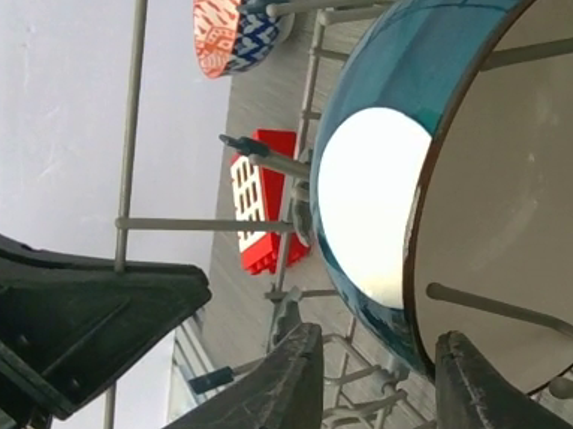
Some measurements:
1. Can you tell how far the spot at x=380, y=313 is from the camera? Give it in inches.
5
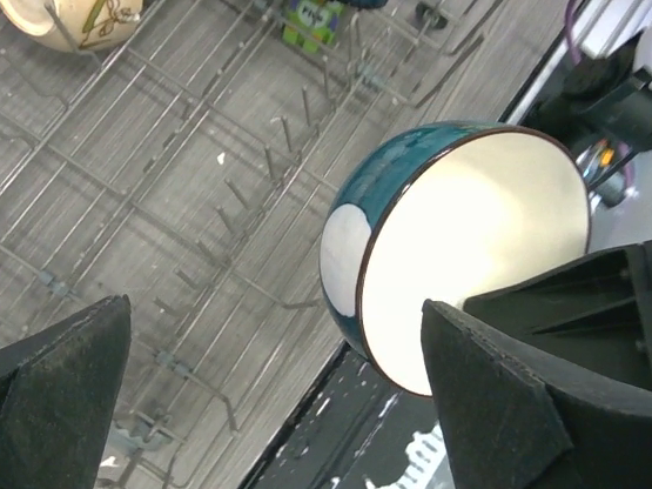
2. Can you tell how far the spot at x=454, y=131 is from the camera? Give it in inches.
7
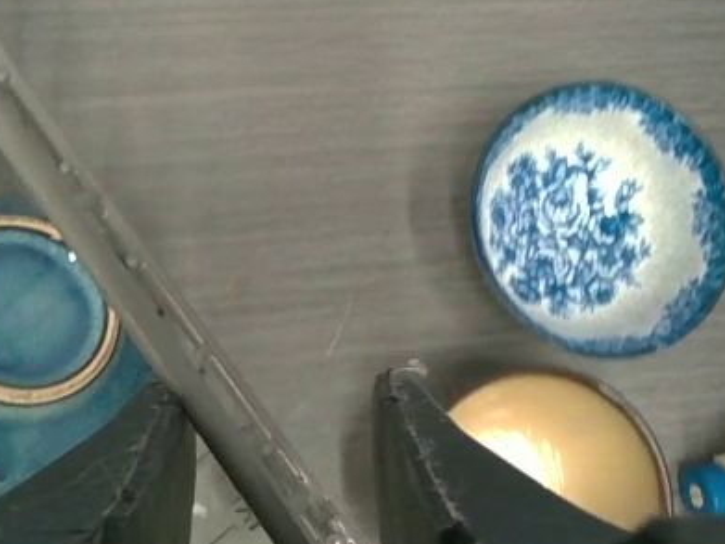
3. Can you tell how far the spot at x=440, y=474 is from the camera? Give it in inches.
4
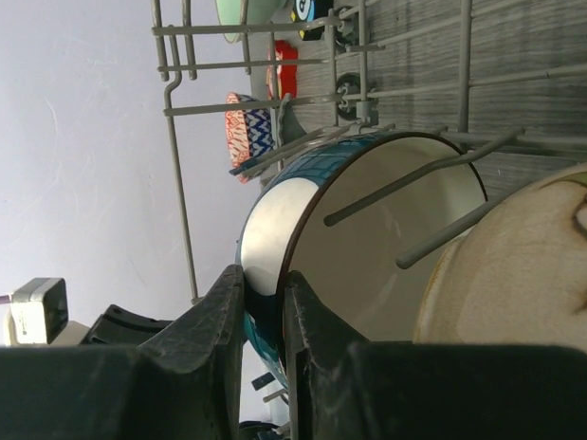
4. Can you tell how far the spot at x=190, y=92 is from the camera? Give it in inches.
27
